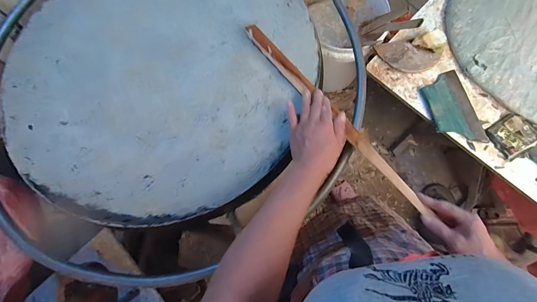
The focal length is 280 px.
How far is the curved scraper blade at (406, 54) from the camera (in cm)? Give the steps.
Opposite edges: (374, 45), (432, 68)
Real size ≈ 17.3 cm
Apparent size = √((432 − 374)² + (68 − 45)²) = 62 px
Depth = focal length × real size / apparent size = 280 × 17.3 / 62 = 78.1 cm
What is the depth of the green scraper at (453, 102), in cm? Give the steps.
Opposite edges: (449, 71), (485, 143)
Real size ≈ 21.1 cm
Apparent size = √((485 − 449)² + (143 − 71)²) = 80 px
Depth = focal length × real size / apparent size = 280 × 21.1 / 80 = 73.8 cm
